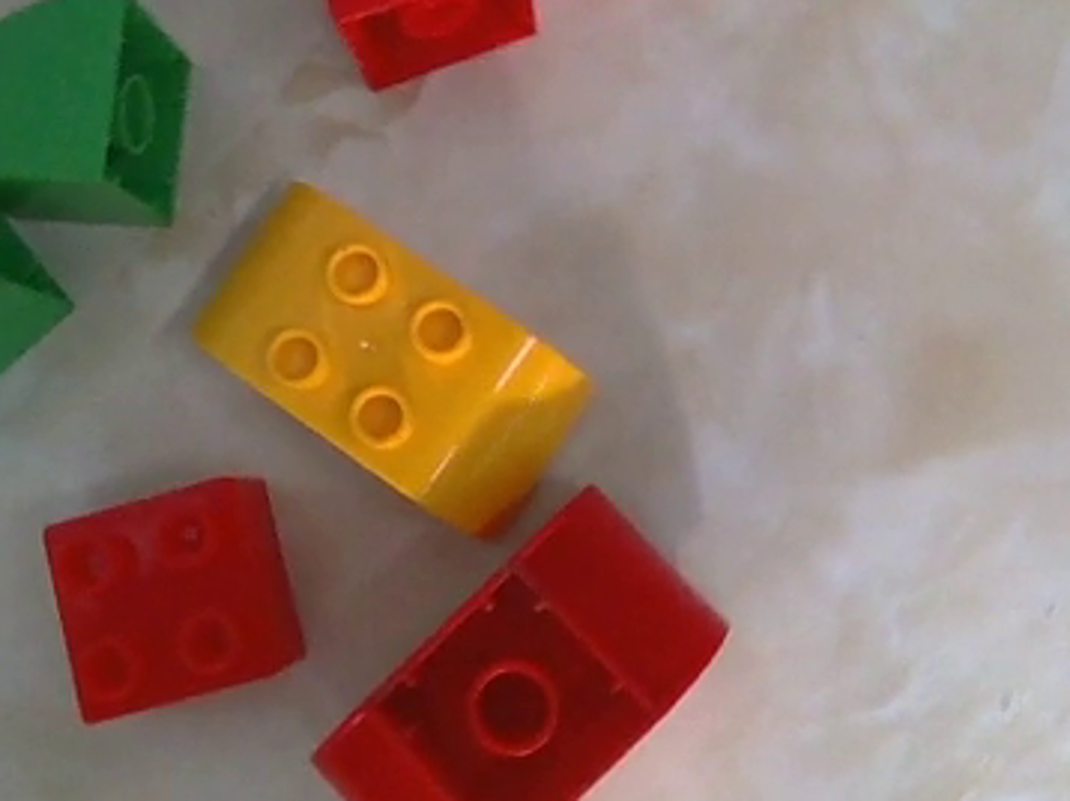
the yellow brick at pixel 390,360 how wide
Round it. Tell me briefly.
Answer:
The yellow brick at pixel 390,360: about 3 cm.
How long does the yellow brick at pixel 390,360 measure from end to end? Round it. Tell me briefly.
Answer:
Best guess, 6 cm.
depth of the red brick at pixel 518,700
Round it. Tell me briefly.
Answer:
Looks like 17 cm.
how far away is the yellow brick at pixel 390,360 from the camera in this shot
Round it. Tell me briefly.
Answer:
18 cm or so.
